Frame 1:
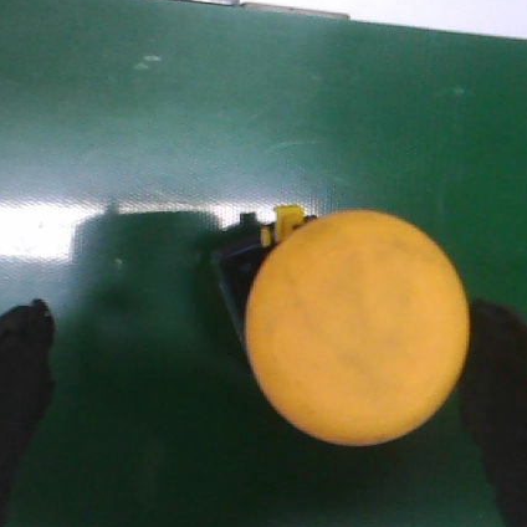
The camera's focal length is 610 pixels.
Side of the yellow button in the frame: right.
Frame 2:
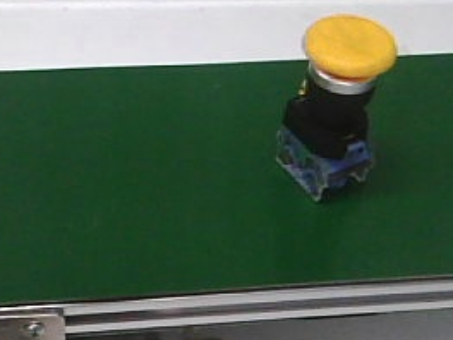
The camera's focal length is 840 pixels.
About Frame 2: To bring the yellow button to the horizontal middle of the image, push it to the left.
